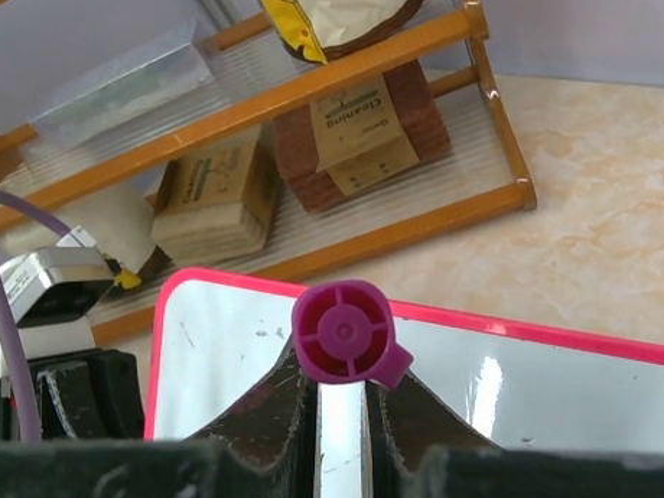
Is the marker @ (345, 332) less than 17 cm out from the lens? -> yes
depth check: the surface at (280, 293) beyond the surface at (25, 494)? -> yes
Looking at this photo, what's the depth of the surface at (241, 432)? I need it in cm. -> It's roughly 8.1 cm from the lens.
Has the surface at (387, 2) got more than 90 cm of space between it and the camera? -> no
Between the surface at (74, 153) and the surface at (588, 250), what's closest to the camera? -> I'd say the surface at (588, 250).
